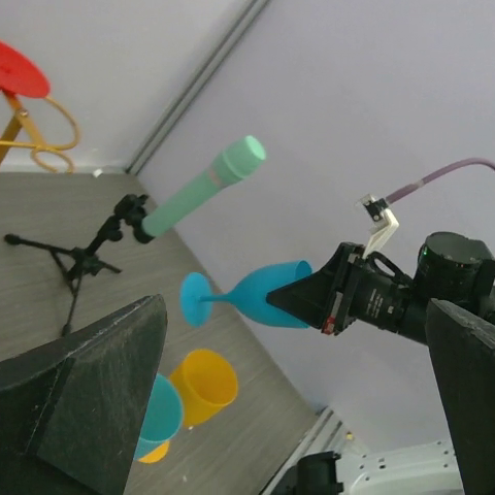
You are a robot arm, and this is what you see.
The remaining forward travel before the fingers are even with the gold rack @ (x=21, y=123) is 9.9 inches.
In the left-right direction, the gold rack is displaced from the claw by 9.6 inches left.
